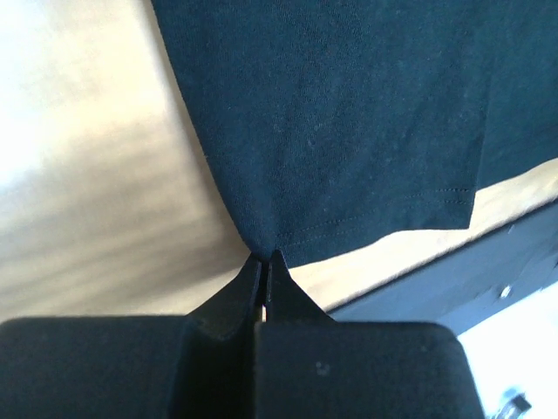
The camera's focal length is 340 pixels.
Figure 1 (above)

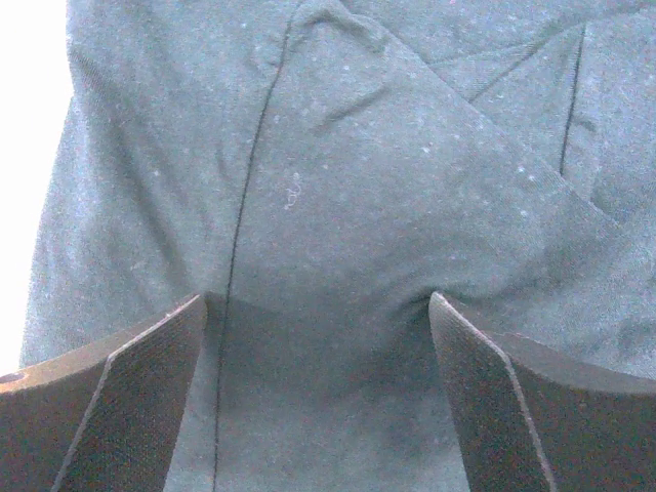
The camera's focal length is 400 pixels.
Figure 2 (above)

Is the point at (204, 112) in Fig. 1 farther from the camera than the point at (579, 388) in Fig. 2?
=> yes
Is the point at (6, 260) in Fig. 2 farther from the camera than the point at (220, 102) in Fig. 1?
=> yes
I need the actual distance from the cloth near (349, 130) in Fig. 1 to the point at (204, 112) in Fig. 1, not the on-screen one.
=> 5.7 cm
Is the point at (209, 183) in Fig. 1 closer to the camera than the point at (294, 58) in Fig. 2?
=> yes
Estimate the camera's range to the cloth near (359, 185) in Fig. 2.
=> 14.9 cm
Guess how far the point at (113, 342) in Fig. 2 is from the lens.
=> 9.9 cm
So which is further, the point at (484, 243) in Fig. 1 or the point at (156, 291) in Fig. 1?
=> the point at (484, 243) in Fig. 1
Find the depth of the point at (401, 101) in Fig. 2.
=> 14.6 cm
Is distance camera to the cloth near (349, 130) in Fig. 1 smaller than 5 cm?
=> no
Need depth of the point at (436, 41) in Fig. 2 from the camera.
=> 14.4 cm
